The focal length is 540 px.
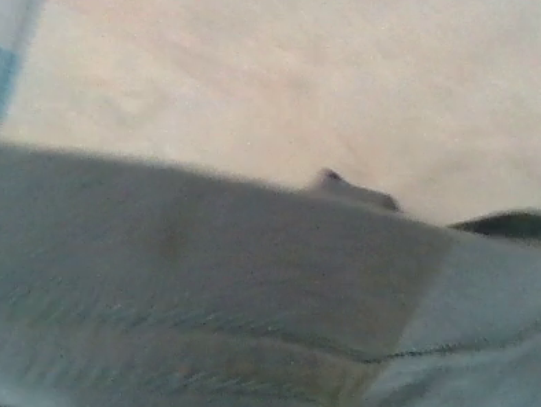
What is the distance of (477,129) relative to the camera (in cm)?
26.3

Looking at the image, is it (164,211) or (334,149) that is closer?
(164,211)

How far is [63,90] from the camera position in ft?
1.853

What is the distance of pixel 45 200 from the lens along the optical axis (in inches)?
2.91

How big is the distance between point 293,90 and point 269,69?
0.030 metres

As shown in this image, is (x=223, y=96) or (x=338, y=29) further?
(x=223, y=96)

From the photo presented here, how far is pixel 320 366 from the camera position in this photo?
0.237 ft

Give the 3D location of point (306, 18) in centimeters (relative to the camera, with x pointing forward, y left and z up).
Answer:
(36.0, -2.4, 12.0)

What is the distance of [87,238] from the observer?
0.072m

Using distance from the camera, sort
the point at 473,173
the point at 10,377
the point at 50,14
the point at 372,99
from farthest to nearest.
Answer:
the point at 50,14, the point at 372,99, the point at 473,173, the point at 10,377

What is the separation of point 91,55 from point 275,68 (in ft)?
0.845

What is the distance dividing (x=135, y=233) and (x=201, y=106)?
0.345 m

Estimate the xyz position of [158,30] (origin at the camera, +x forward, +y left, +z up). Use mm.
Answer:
(475, 95, 147)

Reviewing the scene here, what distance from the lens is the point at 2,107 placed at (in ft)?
2.336

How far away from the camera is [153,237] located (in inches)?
2.93

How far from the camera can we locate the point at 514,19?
26.6cm

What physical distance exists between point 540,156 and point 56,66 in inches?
19.95

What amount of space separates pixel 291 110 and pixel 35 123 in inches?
14.23

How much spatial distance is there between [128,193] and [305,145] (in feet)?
0.855

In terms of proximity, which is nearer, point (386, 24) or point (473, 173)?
point (473, 173)

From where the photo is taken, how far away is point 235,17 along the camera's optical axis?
410 millimetres

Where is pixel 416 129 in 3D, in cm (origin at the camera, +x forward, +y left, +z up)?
(28.4, -7.7, 3.8)

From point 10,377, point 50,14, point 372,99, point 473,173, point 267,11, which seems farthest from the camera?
point 50,14
